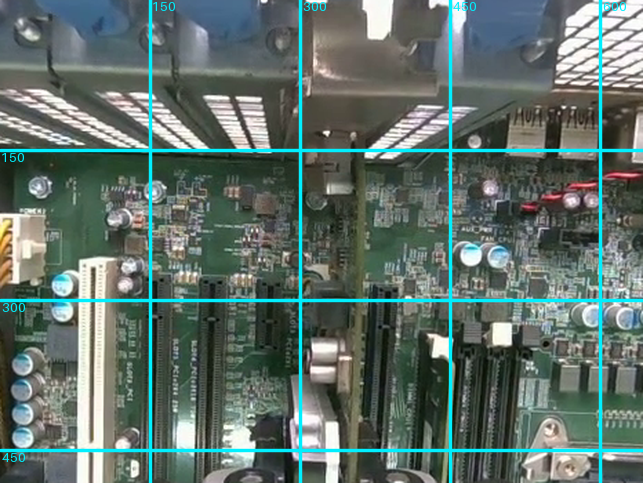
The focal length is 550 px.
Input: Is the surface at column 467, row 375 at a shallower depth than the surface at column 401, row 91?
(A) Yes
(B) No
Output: B
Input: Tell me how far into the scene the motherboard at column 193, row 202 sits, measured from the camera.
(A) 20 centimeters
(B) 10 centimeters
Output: A
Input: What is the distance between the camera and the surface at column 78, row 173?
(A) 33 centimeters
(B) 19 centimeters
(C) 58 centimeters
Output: B
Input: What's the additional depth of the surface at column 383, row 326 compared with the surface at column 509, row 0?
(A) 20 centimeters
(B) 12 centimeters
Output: B
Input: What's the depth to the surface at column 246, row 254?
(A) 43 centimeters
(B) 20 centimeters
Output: B
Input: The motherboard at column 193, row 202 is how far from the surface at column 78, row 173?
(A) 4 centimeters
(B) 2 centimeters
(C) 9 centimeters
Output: A
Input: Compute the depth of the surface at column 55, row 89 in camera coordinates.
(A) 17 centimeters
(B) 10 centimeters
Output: B
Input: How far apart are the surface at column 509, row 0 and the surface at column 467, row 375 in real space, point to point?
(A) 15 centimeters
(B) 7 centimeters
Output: A
